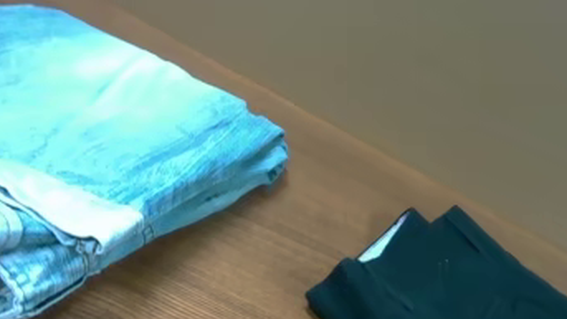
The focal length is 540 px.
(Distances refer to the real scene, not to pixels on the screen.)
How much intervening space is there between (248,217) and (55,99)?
0.162m

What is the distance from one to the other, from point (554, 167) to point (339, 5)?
0.305 m

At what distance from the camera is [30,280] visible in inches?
10.35

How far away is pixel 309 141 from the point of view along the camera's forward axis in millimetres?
565

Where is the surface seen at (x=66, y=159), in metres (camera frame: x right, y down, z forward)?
(-0.136, 0.001, 0.371)

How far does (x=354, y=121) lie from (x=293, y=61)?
0.096 metres

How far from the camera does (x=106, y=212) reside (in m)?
0.279

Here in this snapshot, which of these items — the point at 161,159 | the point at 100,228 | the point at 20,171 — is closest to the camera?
the point at 100,228

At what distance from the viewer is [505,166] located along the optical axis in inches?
23.54

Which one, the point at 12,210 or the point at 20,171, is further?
the point at 20,171

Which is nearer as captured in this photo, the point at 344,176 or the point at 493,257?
the point at 493,257

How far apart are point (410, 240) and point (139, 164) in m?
0.229

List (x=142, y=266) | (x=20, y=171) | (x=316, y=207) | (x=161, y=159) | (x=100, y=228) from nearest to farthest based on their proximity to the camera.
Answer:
(x=100, y=228), (x=20, y=171), (x=142, y=266), (x=161, y=159), (x=316, y=207)

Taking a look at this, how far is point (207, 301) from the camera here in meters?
0.329

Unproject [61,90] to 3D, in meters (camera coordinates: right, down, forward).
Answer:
(-0.163, -0.051, 0.439)

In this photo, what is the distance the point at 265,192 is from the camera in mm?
453

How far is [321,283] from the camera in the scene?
36.2 cm

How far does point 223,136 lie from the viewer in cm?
41.5

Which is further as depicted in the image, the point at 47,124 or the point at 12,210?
the point at 47,124

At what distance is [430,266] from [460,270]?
34 millimetres

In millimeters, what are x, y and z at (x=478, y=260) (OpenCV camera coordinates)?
(180, 93, 472)

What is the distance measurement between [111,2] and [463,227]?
451 mm

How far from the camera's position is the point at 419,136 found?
2.002 ft
